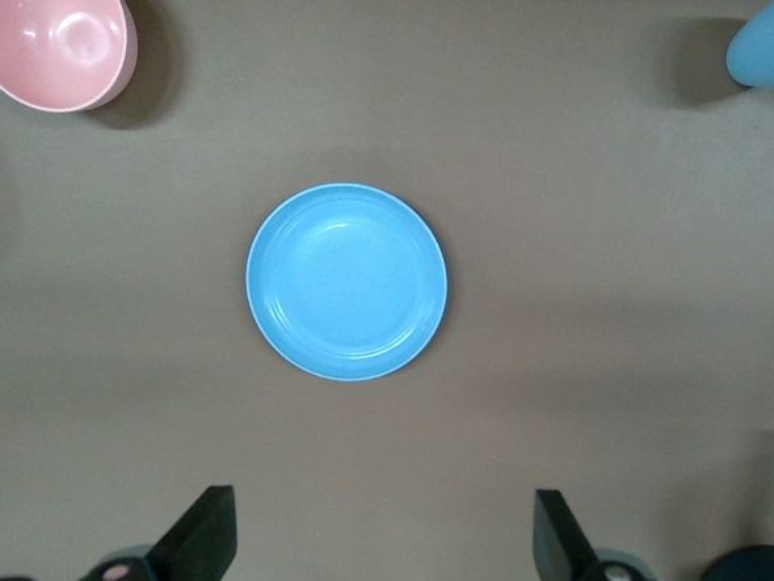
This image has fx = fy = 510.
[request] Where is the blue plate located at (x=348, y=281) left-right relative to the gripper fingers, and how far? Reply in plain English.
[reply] The left/right gap between the gripper fingers and the blue plate located at (x=348, y=281) measures 6.2 centimeters left.
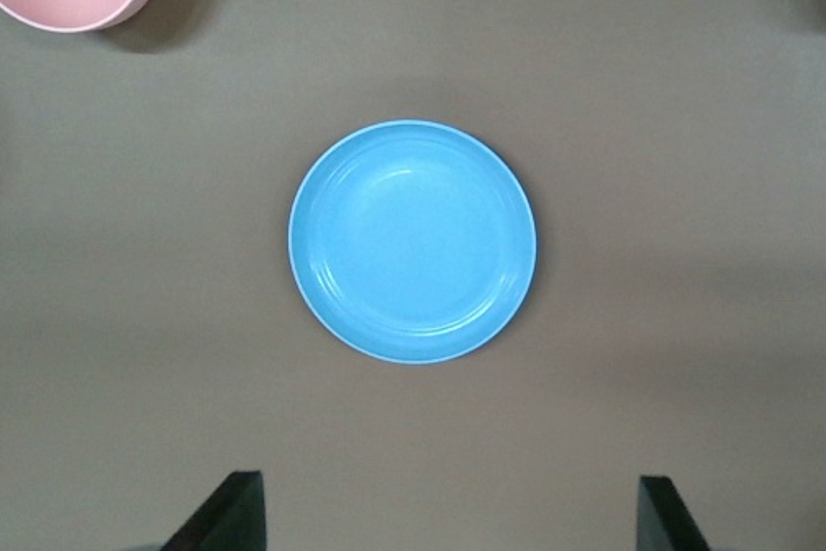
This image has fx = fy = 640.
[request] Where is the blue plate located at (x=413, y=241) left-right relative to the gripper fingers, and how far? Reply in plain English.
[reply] The left/right gap between the gripper fingers and the blue plate located at (x=413, y=241) measures 5.6 centimeters left.
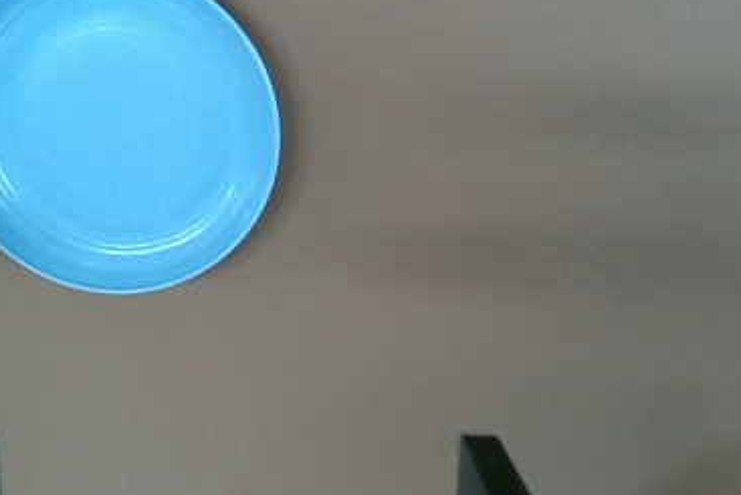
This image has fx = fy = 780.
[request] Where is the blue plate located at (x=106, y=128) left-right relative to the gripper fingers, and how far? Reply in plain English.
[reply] The left/right gap between the gripper fingers and the blue plate located at (x=106, y=128) measures 9.5 centimeters left.
